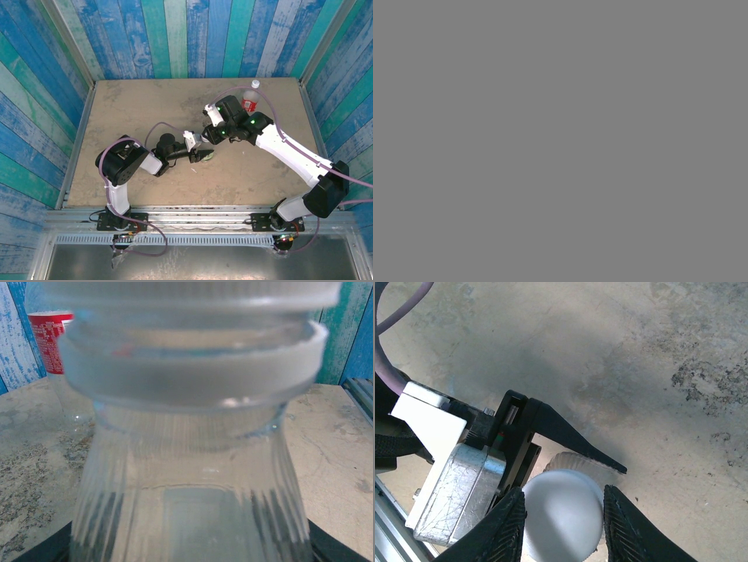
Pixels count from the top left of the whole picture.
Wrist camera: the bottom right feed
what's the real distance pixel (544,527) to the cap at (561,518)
0.9 cm
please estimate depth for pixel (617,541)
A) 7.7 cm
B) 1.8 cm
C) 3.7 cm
A
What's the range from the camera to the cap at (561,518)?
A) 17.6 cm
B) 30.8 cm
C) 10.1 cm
C
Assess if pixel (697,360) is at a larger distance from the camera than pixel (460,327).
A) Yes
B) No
B
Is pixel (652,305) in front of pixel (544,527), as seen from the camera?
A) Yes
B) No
B
